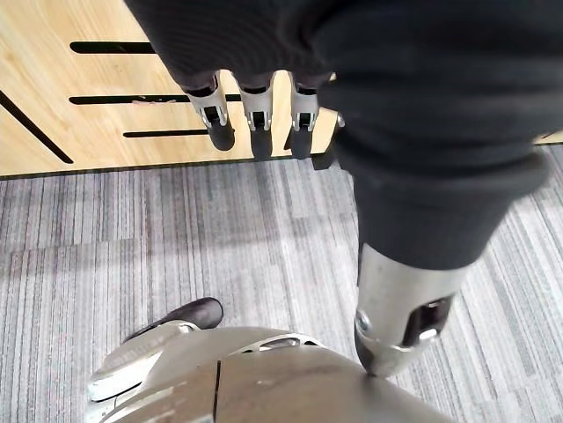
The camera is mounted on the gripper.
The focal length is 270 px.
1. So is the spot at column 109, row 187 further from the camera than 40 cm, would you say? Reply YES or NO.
YES
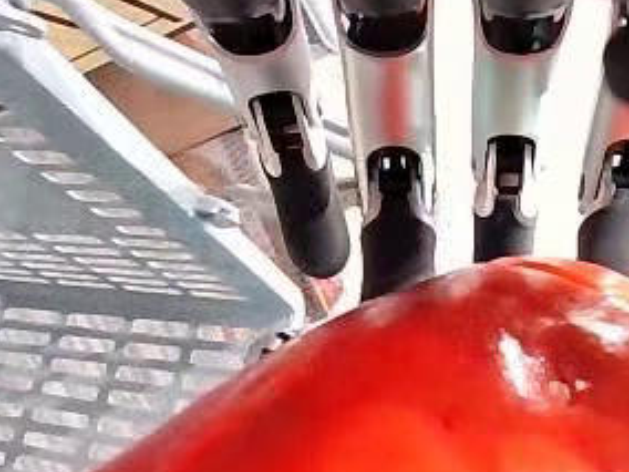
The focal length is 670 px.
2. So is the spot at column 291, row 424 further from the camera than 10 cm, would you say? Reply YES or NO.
NO
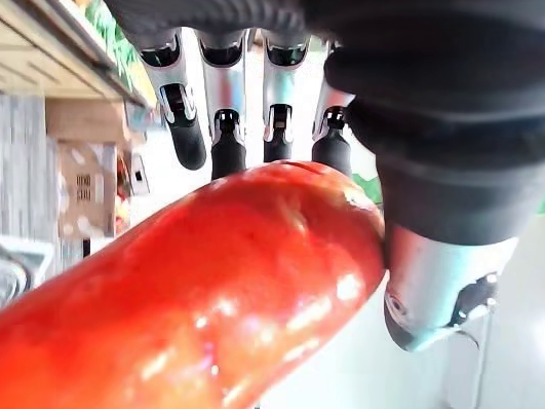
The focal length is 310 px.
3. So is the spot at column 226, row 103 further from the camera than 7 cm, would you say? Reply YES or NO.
YES
